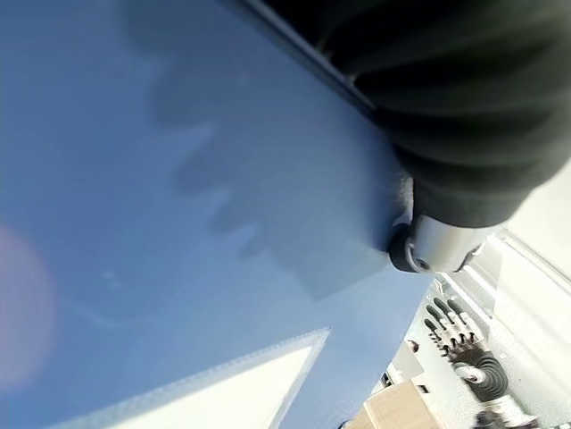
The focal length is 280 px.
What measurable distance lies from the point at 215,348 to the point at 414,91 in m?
0.079

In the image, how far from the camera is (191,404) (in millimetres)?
88

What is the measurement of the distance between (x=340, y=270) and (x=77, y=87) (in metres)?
0.083

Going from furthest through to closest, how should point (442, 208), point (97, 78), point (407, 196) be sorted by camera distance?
point (407, 196) > point (442, 208) > point (97, 78)

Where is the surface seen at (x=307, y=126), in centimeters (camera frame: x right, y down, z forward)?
(0.3, -2.4, 6.4)

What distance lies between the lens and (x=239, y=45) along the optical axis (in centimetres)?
4.3

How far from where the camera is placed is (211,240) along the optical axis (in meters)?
0.055

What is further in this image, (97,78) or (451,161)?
(451,161)

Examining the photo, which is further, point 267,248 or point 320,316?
point 320,316

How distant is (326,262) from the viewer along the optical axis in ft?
0.293

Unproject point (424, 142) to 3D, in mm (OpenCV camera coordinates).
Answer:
(33, -22, 70)

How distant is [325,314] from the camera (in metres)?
0.104

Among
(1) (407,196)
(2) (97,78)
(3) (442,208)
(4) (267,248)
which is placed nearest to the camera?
(2) (97,78)

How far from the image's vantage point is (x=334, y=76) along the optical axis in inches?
2.23

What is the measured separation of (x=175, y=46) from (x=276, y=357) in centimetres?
9.6

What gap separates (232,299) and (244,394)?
0.062m

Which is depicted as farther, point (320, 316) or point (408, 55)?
point (320, 316)

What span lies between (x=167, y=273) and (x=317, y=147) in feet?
0.145

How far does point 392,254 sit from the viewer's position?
0.374ft

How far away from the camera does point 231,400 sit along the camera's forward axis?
0.103m

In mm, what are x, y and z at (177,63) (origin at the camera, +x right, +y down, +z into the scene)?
(-17, -24, 40)

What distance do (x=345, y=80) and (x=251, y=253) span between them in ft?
0.144

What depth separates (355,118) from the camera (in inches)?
3.04
